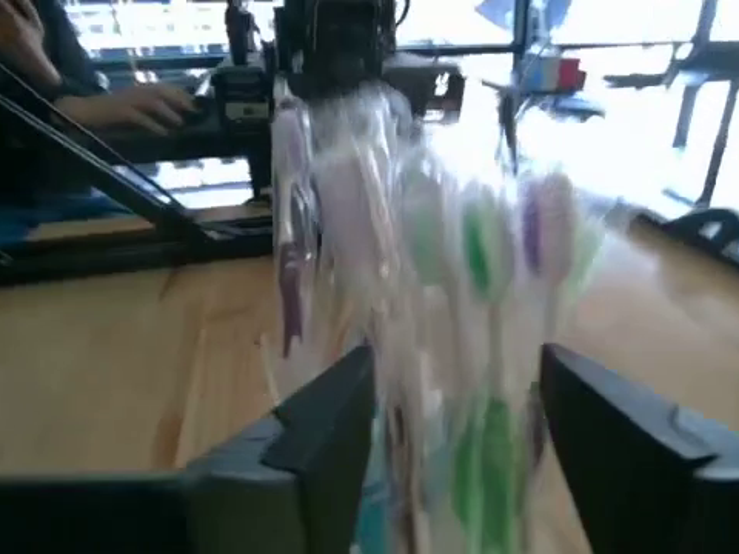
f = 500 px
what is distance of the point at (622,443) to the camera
about 6.8 cm
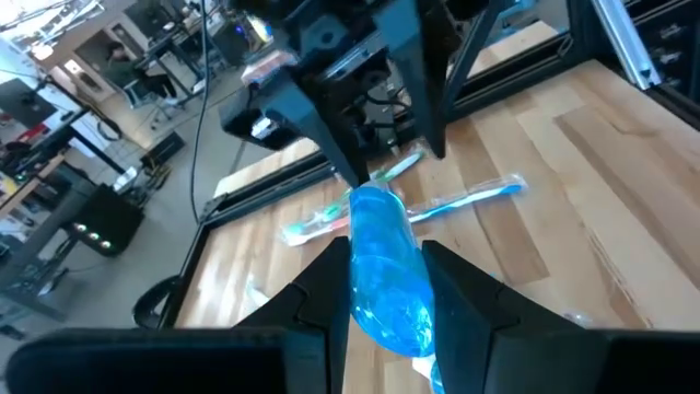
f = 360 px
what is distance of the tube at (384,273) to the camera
about 9.7 cm
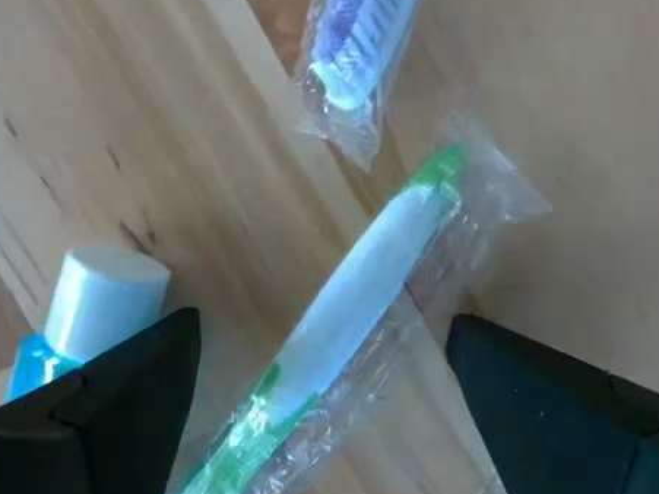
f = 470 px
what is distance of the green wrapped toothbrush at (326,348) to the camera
about 8.9 cm
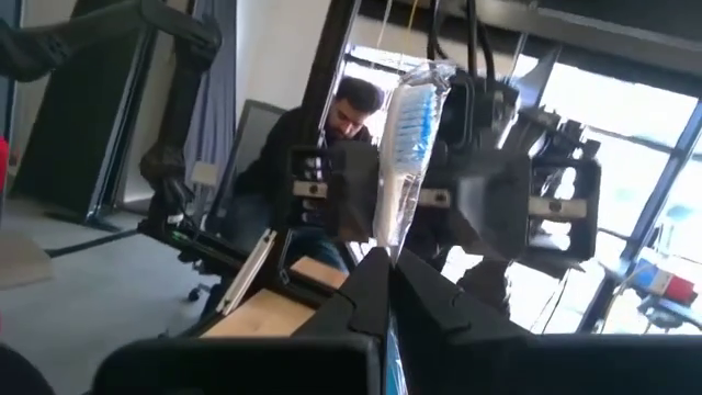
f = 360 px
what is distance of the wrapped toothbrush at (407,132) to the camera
about 10.7 cm
